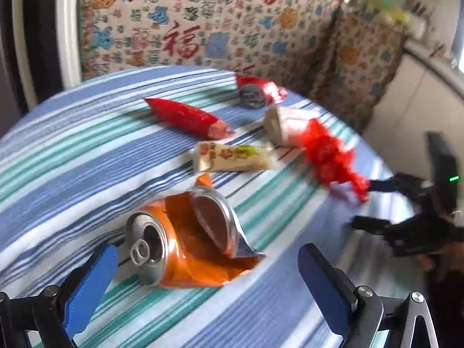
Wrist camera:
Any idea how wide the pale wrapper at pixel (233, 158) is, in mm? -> 27 mm
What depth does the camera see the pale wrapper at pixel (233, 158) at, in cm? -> 21.8 cm
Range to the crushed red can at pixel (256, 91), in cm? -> 31.8 cm
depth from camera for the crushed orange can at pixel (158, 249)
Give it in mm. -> 124 mm
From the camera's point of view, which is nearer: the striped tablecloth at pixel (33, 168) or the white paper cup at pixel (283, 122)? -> The striped tablecloth
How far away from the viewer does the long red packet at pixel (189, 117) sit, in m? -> 0.255 m
